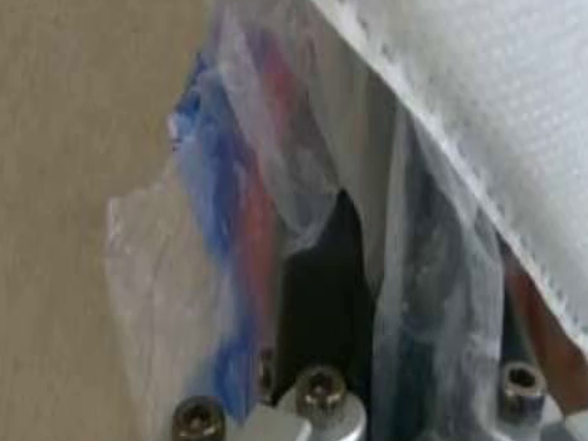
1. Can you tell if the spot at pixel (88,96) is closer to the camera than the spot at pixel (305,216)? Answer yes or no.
no
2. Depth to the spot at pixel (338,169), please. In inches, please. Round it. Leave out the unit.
5
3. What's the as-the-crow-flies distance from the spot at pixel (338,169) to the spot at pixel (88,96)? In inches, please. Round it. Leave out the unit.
14
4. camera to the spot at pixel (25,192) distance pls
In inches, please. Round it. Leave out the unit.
17
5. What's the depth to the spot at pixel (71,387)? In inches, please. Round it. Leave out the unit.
17
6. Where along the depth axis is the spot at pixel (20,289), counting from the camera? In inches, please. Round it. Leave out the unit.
17
